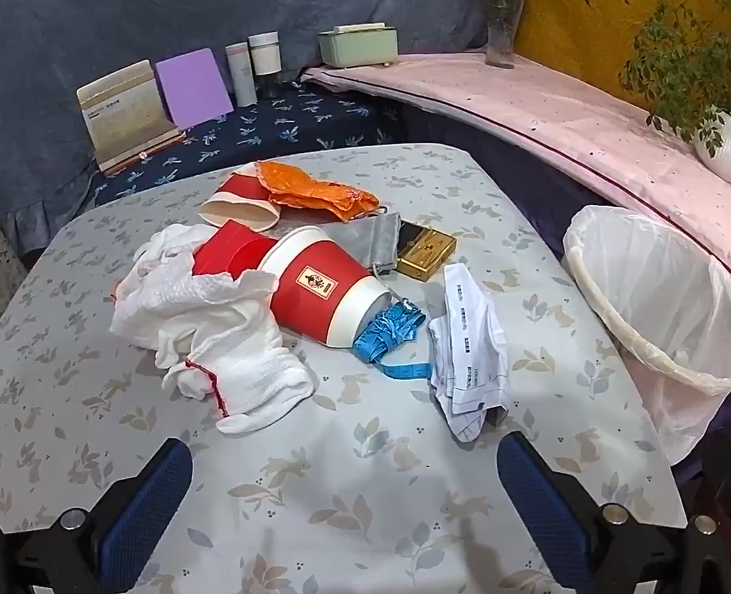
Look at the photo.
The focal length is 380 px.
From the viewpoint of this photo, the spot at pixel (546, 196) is 65 centimeters away.
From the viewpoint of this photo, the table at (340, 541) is 17 centimeters away.
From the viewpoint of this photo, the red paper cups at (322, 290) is 25 centimeters away.
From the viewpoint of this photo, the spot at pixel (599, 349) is 24 centimeters away.
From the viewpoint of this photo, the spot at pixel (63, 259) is 40 centimeters away.
